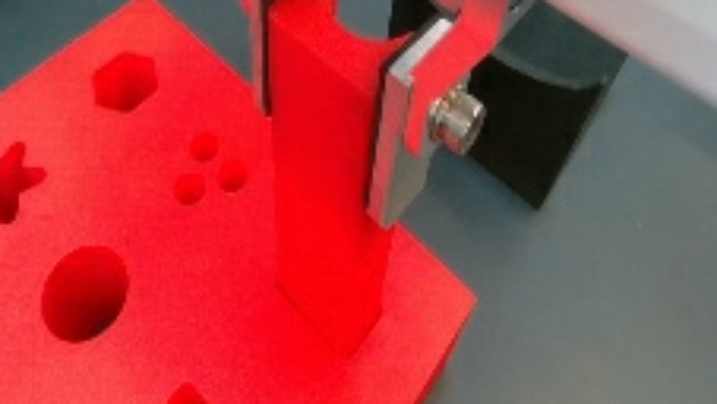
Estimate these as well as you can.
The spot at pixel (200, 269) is 4.9 cm above the table.
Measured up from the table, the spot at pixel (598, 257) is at 0.0 cm.
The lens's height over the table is 22.1 cm.
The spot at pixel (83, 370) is 4.9 cm above the table.
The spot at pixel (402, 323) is 4.9 cm above the table.
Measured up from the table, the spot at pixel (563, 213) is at 0.0 cm.
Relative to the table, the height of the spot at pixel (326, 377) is 4.9 cm.
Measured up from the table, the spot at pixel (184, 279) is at 4.9 cm.
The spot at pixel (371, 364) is 4.9 cm above the table.
